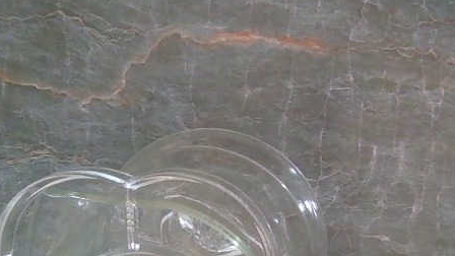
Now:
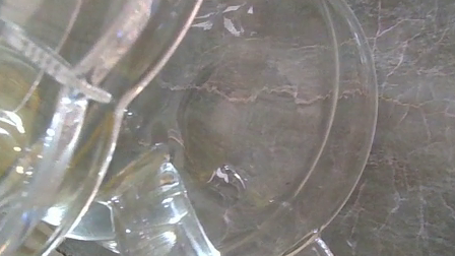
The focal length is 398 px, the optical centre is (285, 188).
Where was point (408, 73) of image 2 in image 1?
[339, 207]
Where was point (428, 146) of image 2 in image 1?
[349, 254]
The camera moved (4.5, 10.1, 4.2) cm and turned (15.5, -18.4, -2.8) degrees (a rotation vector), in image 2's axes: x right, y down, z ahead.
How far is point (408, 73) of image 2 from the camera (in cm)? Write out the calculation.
Same point in image 1: (339, 207)
Lens distortion: small
Corrected for the turn = (339, 207) rotated by (-15.5, 18.4, 2.8) degrees = (484, 335)
Disparity in y = 335 - 73 = 262 px
Pixels from centre = 335 - 188 = 147 px
Depth = (focal length * move down - pixels from centre * move ahead) / disparity = (398 * 10.1 - 147 * 4.2) / 262 = (4019.8 - 617.4) / 262 = 3402.4 / 262 = 13.0 cm
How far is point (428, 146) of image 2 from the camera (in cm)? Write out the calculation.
Same point in image 1: (349, 254)
Lens distortion: small
Corrected for the turn = (349, 254) rotated by (-15.5, 18.4, 2.8) degrees = (500, 397)
Disparity in y = 397 - 146 = 251 px
Pixels from centre = 397 - 188 = 209 px
Depth = (focal length * move down - pixels from centre * move ahead) / disparity = (398 * 10.1 - 209 * 4.2) / 251 = (4019.8 - 877.8) / 251 = 3142 / 251 = 12.5 cm
